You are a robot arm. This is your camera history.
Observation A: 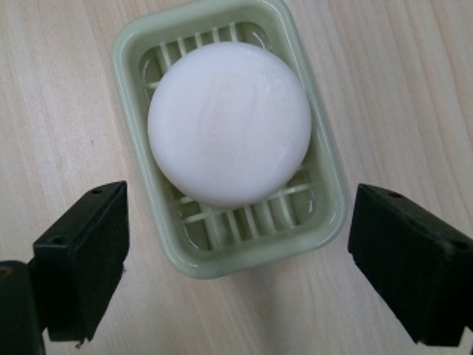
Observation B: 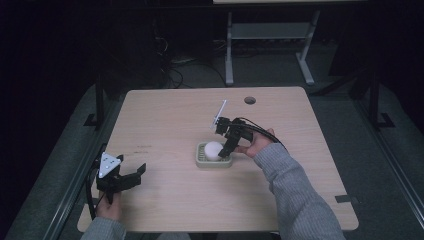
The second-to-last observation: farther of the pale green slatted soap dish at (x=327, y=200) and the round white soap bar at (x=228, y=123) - The pale green slatted soap dish.
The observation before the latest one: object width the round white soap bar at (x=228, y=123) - 63 mm.
